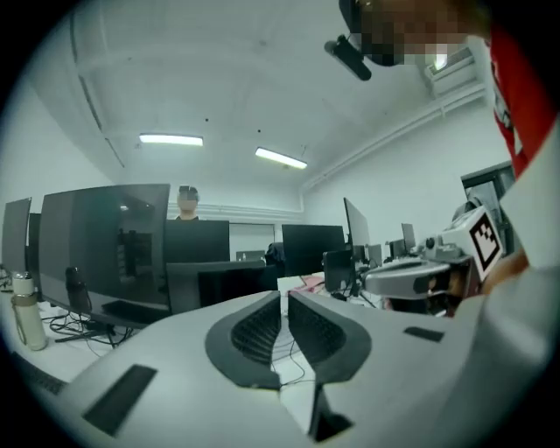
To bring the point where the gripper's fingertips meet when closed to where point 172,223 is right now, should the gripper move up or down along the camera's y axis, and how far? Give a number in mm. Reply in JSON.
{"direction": "up", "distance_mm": 60}

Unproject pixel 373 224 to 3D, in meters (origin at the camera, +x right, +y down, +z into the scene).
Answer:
(1.702, -0.008, 2.156)

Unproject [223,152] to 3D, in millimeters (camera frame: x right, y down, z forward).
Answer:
(-1367, -1718, 2760)

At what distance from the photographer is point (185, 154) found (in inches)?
101.33

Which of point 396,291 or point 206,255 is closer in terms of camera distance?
point 396,291

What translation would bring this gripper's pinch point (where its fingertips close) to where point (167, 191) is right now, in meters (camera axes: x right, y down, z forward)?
(-0.291, -0.137, 0.154)

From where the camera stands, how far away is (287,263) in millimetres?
847

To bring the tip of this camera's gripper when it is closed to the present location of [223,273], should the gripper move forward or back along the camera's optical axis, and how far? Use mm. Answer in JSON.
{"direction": "forward", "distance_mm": 345}

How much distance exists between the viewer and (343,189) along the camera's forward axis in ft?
9.097

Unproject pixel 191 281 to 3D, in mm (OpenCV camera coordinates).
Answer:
(-333, 210, 412)

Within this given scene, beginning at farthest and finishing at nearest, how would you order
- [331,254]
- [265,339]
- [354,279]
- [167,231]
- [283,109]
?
[283,109]
[331,254]
[167,231]
[354,279]
[265,339]

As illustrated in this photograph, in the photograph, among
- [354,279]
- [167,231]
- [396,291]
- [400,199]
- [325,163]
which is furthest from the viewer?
[325,163]

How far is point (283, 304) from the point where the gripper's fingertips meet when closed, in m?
0.610

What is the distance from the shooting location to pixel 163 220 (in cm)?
25.3

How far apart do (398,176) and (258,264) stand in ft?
8.608

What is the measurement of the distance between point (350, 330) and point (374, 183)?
2854 millimetres

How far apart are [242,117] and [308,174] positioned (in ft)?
7.736

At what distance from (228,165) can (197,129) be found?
1226 millimetres

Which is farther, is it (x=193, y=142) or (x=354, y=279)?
(x=193, y=142)

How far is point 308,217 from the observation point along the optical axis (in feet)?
12.260

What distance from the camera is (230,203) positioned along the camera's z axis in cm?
308.3

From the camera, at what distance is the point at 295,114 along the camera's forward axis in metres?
2.017

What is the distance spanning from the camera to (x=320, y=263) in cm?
94.2

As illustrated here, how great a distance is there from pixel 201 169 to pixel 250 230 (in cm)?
207.8

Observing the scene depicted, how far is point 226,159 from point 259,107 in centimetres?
155.9

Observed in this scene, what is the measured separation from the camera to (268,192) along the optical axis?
3.613m

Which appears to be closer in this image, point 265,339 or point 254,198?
point 265,339
